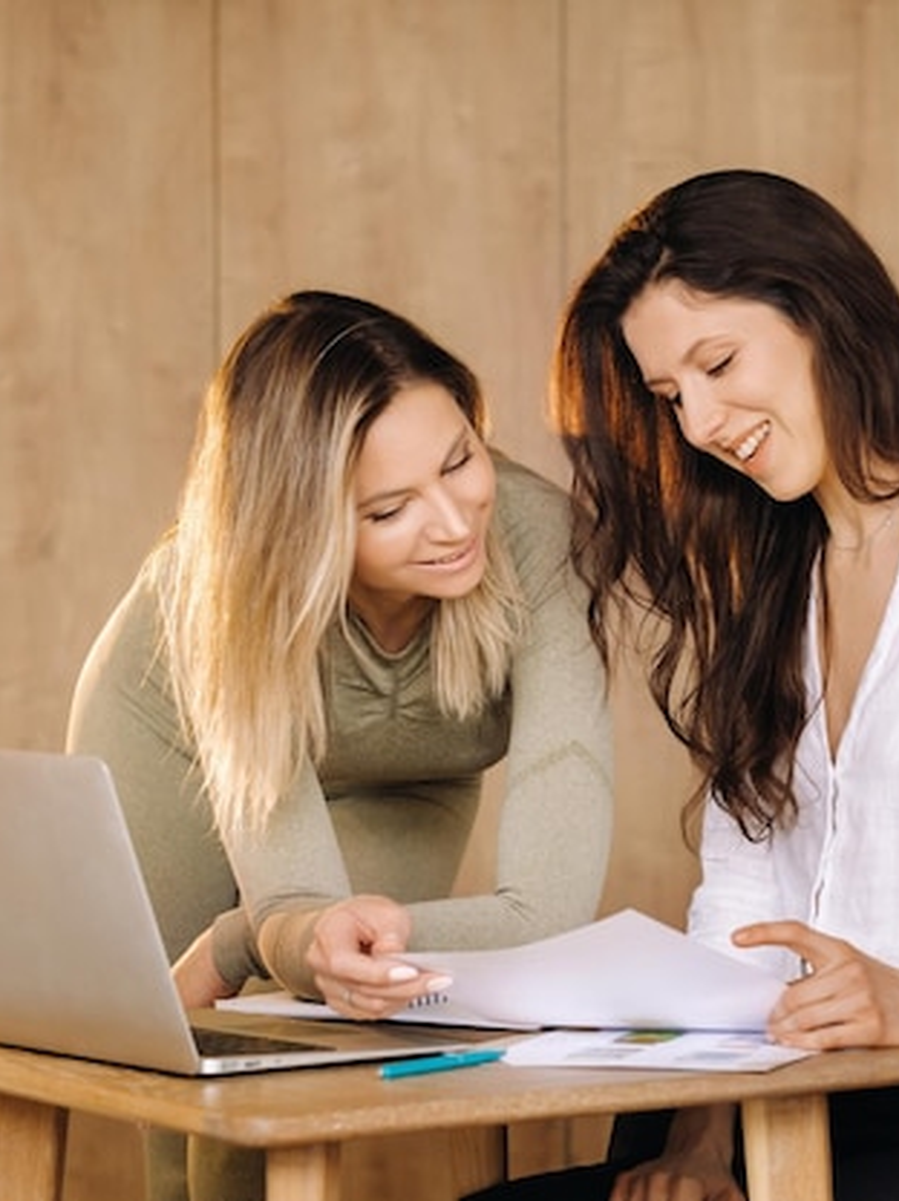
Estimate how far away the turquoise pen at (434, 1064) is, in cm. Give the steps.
Opposite edges: (379, 1073), (505, 1052)
Real size across the line of sight ≈ 10.8 cm
Apparent size = sqrt((505 - 379)^2 + (1073 - 1052)^2) = 128 px
Focal length ≈ 5030 px
Distance = focal length * real size / apparent size = 5030 * 10.8 / 128 = 424.4 cm
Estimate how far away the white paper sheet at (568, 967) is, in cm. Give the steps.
Opposite edges: (412, 965), (774, 970)
Real size across the line of sight ≈ 31.3 cm
Apparent size = sqrt((774 - 412)^2 + (970 - 965)^2) = 362 px
Distance = focal length * real size / apparent size = 5030 * 31.3 / 362 = 434.9 cm
